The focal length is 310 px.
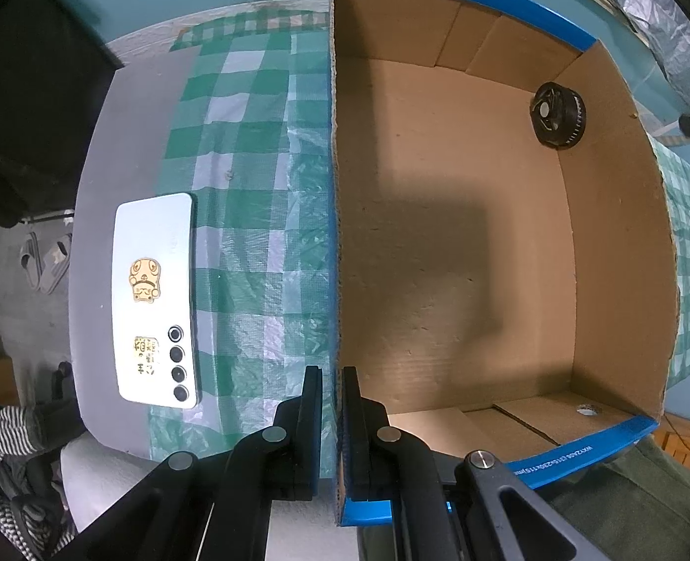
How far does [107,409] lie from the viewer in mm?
182

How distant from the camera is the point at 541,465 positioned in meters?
0.10

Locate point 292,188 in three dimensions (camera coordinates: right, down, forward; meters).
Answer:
(-0.036, -0.065, 0.205)

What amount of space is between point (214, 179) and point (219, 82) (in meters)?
0.10

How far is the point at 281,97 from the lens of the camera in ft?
0.69

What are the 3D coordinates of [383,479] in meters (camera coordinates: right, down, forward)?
(0.010, 0.050, 0.065)

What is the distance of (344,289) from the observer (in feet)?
0.66

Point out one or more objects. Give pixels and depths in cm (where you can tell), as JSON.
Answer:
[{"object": "black round ribbed disc", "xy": [556, 114], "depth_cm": 18.6}, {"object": "brown cardboard box", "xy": [621, 269]}, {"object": "white phone", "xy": [155, 299], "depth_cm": 18.8}]

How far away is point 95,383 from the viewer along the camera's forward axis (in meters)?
0.18

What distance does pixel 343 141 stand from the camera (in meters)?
0.21

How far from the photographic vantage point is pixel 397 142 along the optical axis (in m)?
0.21

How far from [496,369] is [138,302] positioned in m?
0.28

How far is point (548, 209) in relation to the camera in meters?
0.22

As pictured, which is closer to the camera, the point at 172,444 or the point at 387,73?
the point at 172,444

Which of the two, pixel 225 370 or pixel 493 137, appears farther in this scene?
pixel 493 137

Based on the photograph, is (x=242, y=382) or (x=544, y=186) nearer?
(x=242, y=382)

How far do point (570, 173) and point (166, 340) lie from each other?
36.4 cm

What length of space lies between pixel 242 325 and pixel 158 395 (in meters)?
0.09
